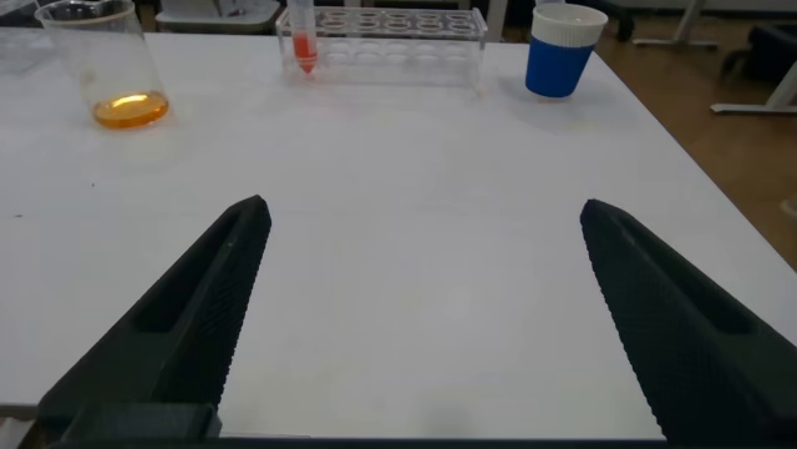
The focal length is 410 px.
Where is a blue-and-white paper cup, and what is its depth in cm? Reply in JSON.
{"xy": [568, 24], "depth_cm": 41.4}
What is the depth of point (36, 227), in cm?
31.7
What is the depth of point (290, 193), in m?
0.35
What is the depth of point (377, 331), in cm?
25.9
